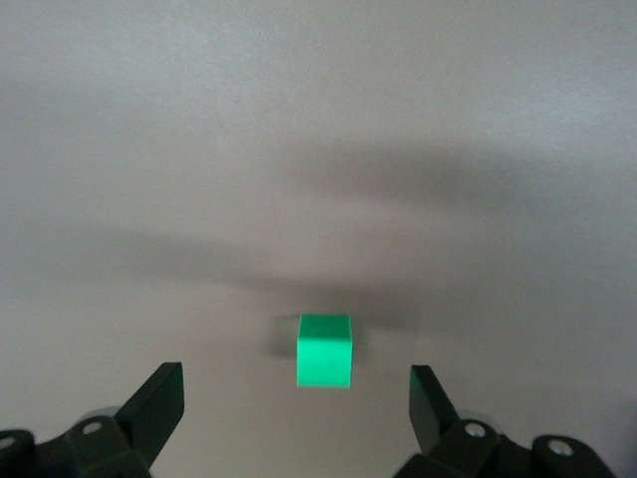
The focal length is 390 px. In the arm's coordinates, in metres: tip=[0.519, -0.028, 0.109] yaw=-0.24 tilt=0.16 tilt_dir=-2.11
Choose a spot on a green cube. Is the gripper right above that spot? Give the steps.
Green cube: pixel (323, 344)
Spot straight below the gripper: (313, 293)
Error right in the picture ~ 0.010 m
Error up in the picture ~ -0.010 m
Picture right, in the arm's axes = (cos(yaw), sin(yaw)) = (cos(-0.24), sin(-0.24)) = (0.971, -0.238)
Picture up, in the arm's axes = (-sin(yaw), cos(yaw)) = (0.238, 0.971)
Move = error right * picture right + error up * picture up = 0.010 * (0.971, -0.238) + (-0.010) * (0.238, 0.971) = (0.007, -0.012) m
New position = tip + move = (0.519, -0.028) + (0.007, -0.012) = (0.526, -0.040) m
Distance to move = sqrt(0.007**2 + (-0.012)**2) = 0.014 m
Lined up (within 0.02 m)? 0.014 < 0.02, so yes
